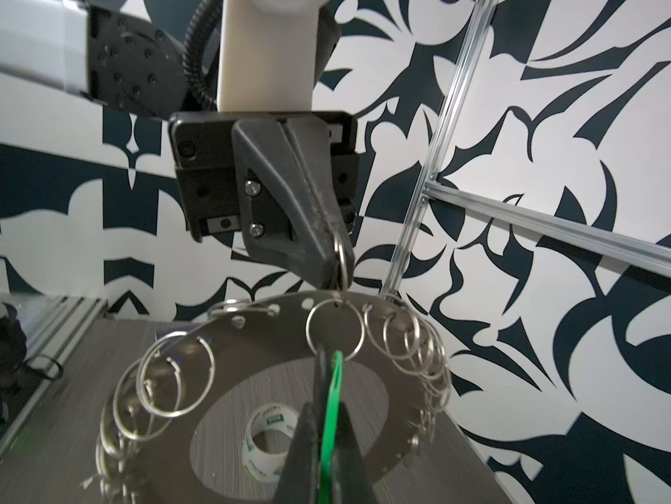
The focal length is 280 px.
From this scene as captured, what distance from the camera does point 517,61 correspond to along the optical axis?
23.25 inches

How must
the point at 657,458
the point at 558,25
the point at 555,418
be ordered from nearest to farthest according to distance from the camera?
1. the point at 657,458
2. the point at 555,418
3. the point at 558,25

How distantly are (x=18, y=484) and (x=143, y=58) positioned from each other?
0.461 metres

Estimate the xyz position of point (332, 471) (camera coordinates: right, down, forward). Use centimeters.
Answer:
(-0.1, 4.6, 6.3)

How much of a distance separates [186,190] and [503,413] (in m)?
0.633

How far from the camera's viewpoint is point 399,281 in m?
0.858

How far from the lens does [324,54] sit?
0.200m

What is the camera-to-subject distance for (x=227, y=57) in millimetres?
125

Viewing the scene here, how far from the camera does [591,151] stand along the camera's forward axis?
461mm

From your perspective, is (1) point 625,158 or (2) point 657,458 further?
(1) point 625,158

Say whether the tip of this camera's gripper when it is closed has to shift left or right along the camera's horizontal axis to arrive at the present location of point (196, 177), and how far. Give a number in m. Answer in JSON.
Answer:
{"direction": "left", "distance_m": 0.063}

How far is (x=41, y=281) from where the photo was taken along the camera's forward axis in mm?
572

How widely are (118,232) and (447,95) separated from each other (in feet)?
2.713

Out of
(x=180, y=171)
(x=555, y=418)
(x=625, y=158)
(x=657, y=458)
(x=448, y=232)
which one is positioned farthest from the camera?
(x=448, y=232)

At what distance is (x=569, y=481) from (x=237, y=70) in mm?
640

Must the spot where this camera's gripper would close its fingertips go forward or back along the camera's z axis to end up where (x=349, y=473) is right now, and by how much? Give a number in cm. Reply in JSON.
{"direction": "back", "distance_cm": 3.2}

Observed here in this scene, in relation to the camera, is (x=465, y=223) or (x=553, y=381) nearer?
(x=553, y=381)

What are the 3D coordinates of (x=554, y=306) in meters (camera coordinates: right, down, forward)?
(0.364, 0.086, 0.486)

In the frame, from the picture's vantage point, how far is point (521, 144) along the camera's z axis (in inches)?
22.19

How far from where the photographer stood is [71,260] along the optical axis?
57.7 cm

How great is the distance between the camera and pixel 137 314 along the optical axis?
66.2cm

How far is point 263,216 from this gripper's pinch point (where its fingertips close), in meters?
0.087

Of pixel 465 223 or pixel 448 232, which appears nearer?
pixel 465 223

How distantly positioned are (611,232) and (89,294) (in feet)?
3.192

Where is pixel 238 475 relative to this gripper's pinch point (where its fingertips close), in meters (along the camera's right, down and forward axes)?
(-0.130, 0.240, 0.290)

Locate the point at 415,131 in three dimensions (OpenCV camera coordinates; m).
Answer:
(0.201, -0.287, 0.734)

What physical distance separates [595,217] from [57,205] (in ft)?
3.126
